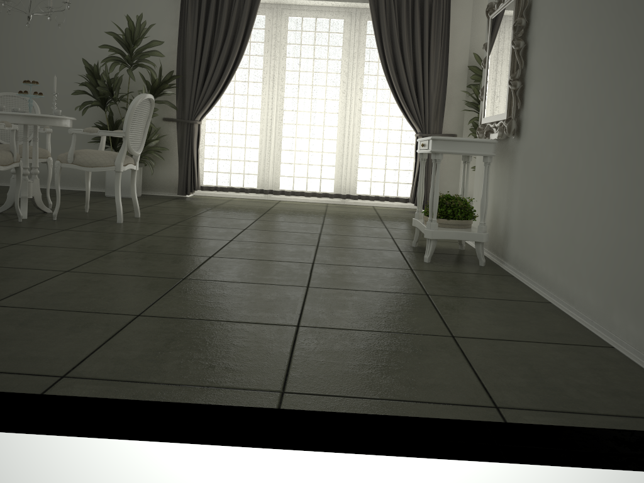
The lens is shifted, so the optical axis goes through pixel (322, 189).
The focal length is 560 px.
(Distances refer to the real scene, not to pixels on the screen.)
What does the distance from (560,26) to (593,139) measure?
78cm

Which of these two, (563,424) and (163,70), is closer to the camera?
(563,424)

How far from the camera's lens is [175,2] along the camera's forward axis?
22.5 ft

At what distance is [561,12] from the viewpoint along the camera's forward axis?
2.86 metres

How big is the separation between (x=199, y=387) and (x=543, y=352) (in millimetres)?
1214

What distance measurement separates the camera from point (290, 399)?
149cm

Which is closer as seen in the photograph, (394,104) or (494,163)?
(494,163)

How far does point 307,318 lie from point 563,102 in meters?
1.67

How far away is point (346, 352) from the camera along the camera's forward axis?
1863 mm

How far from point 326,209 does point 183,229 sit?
96.0 inches

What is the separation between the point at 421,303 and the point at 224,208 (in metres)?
3.72

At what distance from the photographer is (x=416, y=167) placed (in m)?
6.58

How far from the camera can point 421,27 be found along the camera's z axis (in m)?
6.61

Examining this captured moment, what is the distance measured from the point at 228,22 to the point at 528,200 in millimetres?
4666

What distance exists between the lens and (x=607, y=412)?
4.98 feet

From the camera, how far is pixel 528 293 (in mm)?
2865

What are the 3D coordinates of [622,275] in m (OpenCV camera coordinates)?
(1.14, 0.33, 2.10)

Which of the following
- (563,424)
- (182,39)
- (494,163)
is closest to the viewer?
(563,424)

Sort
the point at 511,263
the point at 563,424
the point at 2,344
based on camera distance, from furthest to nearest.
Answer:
the point at 511,263, the point at 2,344, the point at 563,424

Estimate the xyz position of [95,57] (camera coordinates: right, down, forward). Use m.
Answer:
(-2.82, -1.64, 6.92)

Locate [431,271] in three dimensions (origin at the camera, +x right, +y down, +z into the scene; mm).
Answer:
(648, 486, 3278)

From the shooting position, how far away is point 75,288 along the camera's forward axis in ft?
8.07

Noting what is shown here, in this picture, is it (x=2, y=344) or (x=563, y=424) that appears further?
(x=2, y=344)
